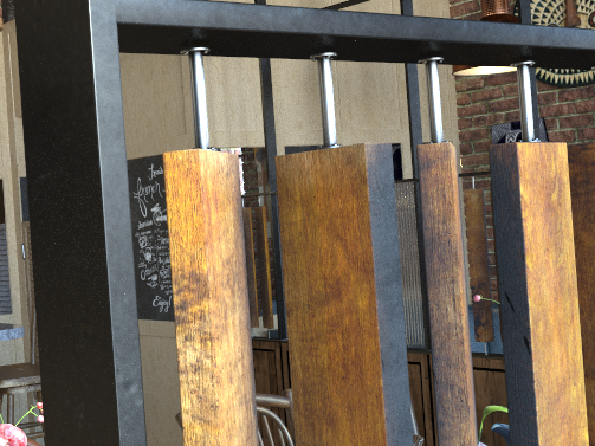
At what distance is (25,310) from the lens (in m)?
5.72

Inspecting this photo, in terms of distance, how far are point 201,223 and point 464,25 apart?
0.17m

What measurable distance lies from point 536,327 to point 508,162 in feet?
0.27

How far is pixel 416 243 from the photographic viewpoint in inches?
148

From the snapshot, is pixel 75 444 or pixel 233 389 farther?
pixel 233 389

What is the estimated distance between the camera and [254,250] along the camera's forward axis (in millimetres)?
4753

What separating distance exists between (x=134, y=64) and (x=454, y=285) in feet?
14.8

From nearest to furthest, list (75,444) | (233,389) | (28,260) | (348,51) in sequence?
1. (75,444)
2. (233,389)
3. (348,51)
4. (28,260)

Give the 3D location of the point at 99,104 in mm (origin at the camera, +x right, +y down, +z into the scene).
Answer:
(-66, -40, 346)

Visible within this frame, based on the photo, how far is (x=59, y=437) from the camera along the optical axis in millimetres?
374

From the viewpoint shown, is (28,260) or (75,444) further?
(28,260)

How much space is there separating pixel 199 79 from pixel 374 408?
0.50ft

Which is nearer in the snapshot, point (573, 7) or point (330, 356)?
point (330, 356)

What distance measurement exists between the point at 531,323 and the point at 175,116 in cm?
420

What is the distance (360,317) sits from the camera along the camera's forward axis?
1.46 ft

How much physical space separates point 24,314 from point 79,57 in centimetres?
560

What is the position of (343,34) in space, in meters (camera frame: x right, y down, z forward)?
(0.02, -0.08, 0.43)

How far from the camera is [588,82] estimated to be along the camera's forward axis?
5.23m

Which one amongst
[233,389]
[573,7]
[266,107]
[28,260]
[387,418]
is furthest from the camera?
[28,260]

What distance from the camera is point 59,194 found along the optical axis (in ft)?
1.20

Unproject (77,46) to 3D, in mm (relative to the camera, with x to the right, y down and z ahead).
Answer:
(-75, -61, 351)

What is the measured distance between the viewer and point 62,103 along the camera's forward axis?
360 mm

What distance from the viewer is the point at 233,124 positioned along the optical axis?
4694 mm
